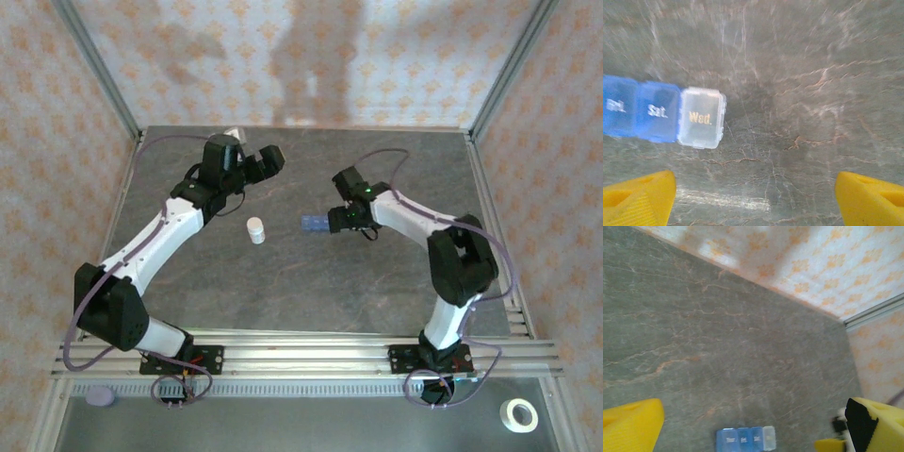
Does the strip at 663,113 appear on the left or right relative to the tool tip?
left
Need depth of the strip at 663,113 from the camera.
123mm
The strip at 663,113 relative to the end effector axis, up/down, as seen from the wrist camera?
up: 17mm
